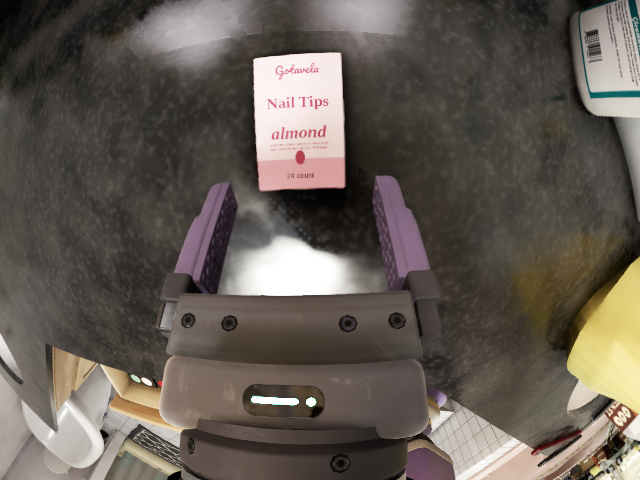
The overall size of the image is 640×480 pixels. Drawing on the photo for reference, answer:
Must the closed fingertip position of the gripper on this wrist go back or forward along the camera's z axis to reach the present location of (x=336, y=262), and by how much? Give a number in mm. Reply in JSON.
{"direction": "forward", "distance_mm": 57}

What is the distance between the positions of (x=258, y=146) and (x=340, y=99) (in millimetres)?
53

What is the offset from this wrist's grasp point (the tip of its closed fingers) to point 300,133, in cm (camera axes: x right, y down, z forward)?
(-0.2, -3.5, 1.2)

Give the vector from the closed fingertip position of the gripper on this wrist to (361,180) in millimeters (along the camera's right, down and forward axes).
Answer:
(35, -14, 38)

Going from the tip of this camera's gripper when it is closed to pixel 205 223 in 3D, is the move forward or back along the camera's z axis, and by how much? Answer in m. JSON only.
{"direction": "back", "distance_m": 0.024}

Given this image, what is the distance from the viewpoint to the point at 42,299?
21.4 centimetres

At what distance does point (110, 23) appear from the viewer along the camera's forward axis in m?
0.119

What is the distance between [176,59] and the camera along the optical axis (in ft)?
0.449

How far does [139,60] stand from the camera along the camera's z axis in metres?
0.134

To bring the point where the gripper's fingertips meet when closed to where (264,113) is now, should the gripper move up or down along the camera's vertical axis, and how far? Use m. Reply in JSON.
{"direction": "up", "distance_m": 0.047}

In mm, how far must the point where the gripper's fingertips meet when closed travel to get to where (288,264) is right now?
72

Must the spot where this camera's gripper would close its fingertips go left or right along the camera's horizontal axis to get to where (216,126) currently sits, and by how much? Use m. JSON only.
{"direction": "left", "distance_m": 0.059}

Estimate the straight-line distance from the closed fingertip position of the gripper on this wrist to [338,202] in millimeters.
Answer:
47

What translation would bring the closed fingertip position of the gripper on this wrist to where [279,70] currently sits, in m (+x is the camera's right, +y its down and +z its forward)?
(-0.014, -0.071, -0.001)

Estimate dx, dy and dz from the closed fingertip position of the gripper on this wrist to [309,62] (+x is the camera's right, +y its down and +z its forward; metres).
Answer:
(0.003, -0.075, -0.002)

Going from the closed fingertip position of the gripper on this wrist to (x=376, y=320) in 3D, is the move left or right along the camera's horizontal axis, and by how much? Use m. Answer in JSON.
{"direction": "right", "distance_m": 0.023}

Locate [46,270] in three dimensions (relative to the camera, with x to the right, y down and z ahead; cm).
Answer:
(-32.8, 3.7, 19.8)

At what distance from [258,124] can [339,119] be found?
0.149 feet

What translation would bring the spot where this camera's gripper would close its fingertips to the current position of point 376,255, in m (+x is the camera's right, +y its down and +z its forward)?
(0.048, 0.035, 0.055)

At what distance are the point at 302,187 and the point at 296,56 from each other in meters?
0.077
